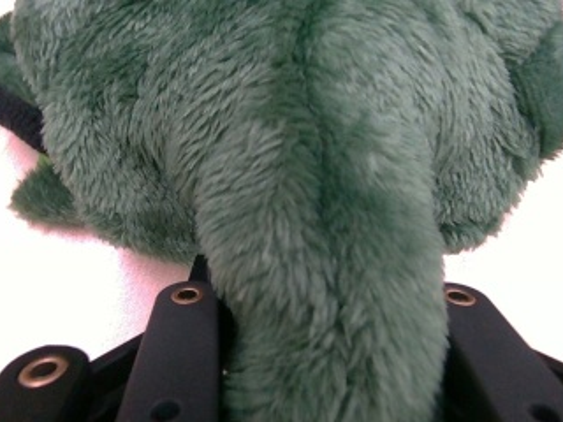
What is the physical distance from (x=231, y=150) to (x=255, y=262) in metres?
0.022

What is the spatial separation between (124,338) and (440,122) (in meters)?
0.098

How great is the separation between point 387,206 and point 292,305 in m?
0.024

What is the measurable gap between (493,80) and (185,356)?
8.4cm

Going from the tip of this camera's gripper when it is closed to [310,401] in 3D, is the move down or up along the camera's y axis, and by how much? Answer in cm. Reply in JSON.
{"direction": "down", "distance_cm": 2.2}

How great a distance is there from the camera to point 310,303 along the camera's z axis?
6.3 centimetres

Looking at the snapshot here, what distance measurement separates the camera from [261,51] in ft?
0.242

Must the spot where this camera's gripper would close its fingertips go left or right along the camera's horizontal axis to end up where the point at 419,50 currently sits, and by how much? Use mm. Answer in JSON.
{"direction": "right", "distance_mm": 23}

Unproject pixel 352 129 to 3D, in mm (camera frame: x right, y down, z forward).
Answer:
(13, -15, 70)

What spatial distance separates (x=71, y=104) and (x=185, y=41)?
2.9 centimetres

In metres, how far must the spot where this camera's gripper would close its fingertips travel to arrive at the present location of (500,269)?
0.073

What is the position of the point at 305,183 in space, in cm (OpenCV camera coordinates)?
(0.4, -0.5, 6.8)

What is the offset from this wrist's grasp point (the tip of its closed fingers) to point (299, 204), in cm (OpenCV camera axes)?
(-0.2, -0.9, -4.6)

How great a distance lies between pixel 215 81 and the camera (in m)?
0.075

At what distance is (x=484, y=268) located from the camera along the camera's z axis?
131 mm

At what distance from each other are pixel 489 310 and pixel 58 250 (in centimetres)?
11.3

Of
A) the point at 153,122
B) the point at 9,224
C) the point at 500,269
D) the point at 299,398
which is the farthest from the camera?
the point at 500,269

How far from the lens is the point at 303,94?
72 millimetres

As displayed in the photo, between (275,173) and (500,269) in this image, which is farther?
(500,269)

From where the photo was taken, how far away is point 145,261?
9.9cm

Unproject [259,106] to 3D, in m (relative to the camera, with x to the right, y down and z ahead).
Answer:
(-0.004, -0.020, 0.072)

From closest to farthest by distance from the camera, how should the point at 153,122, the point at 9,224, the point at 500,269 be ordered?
the point at 153,122, the point at 9,224, the point at 500,269

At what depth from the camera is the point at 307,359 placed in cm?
6.1

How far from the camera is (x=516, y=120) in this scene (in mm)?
87

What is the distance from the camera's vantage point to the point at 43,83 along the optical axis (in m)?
0.082

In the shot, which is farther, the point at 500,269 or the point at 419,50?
the point at 500,269

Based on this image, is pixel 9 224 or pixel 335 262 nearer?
pixel 335 262
